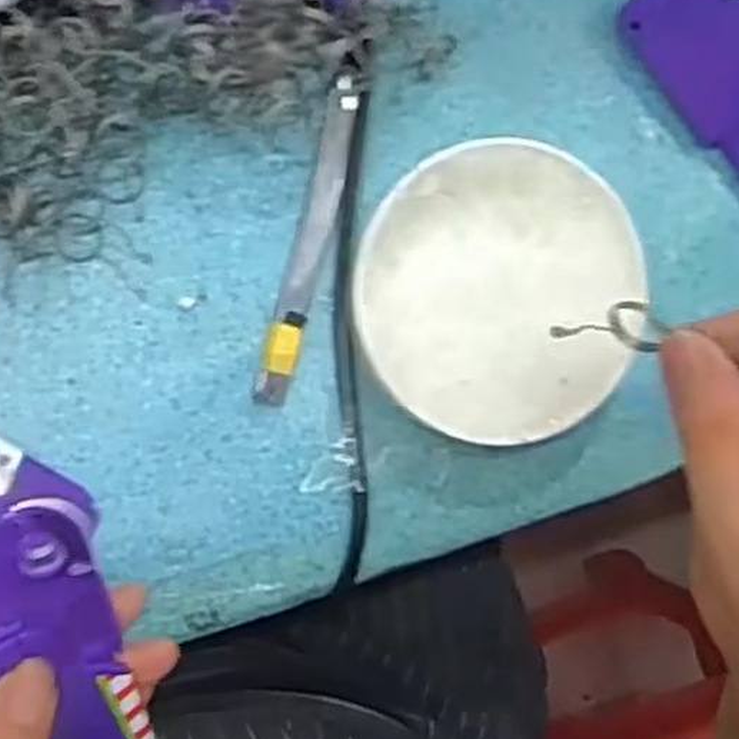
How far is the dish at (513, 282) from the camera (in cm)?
38.7
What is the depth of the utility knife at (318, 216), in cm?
38.7
